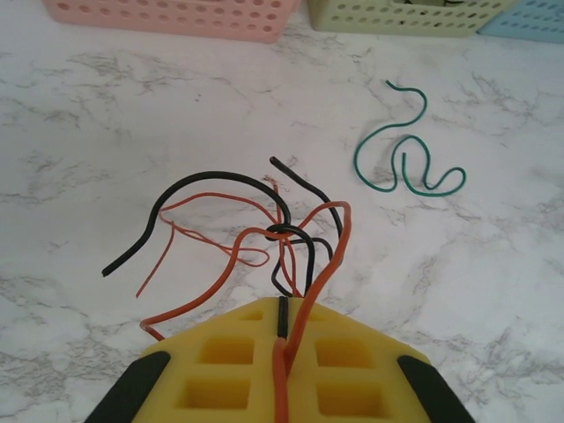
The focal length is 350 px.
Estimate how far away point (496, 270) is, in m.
0.339
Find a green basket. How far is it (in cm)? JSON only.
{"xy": [434, 18], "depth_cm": 34.1}
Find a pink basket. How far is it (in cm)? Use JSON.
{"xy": [235, 19], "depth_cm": 28.9}
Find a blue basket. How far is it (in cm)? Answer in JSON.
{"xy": [533, 19], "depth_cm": 37.1}
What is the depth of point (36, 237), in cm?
24.9
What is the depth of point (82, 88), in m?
0.278
